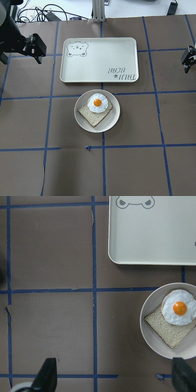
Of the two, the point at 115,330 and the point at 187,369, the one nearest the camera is the point at 187,369.
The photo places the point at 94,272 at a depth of 52.4 centimeters.
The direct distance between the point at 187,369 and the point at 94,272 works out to 42.0 centimeters.
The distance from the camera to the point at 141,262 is 51.2 centimeters.
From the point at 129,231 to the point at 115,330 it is 27.5 centimeters.
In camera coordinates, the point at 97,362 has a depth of 52.2 centimeters.
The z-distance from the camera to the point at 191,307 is 48.8 centimeters.
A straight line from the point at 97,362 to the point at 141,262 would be 29.8 centimeters long.
